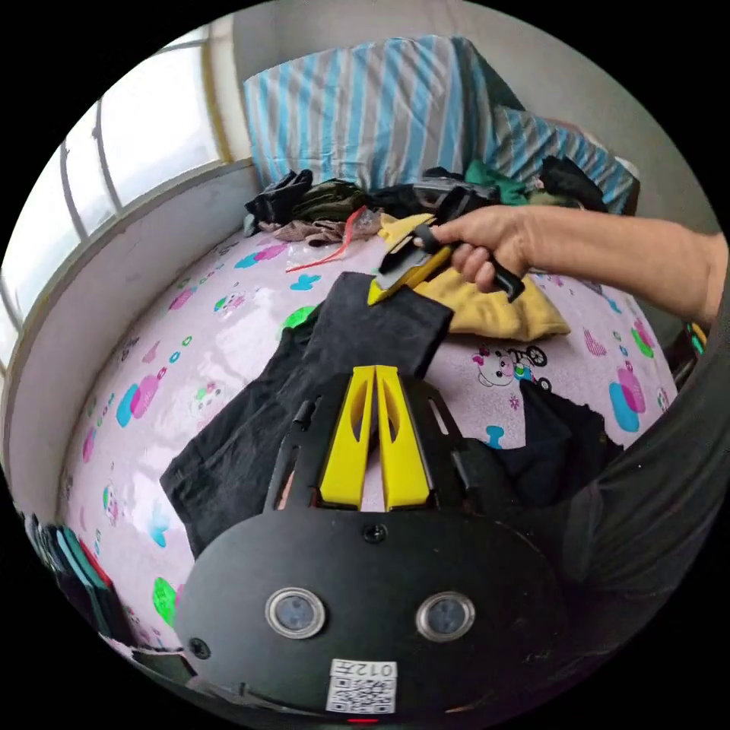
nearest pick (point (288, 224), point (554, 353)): point (554, 353)
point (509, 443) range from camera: 31.2 cm
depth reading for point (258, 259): 78.0 cm
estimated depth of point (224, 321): 56.1 cm
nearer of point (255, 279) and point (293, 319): point (293, 319)
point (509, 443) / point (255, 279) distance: 87.9 cm
